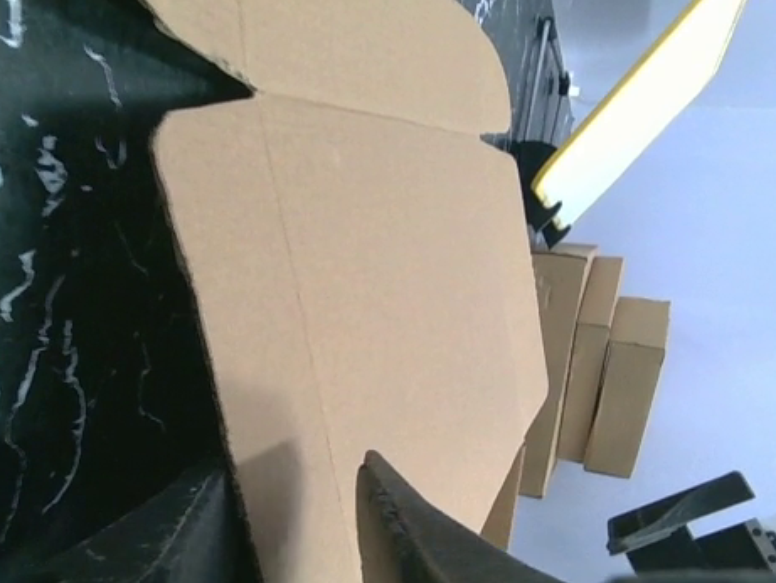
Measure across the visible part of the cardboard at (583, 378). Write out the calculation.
Physical span ≈ 23.1 cm
Endpoints: (568, 458), (607, 258)
Apparent span = √((607 − 568)² + (458 − 258)²) = 204 px
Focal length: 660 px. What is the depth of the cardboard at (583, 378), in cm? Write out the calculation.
Distance = focal length × physical span ÷ apparent span = 660 × 23.1 ÷ 204 = 74.7 cm
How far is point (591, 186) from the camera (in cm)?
61.3
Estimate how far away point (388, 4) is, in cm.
23.4
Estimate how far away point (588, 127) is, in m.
0.46
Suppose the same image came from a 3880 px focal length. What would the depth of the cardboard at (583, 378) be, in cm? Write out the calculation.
Distance = focal length × physical span ÷ apparent span = 3880 × 23.1 ÷ 204 = 439.4 cm
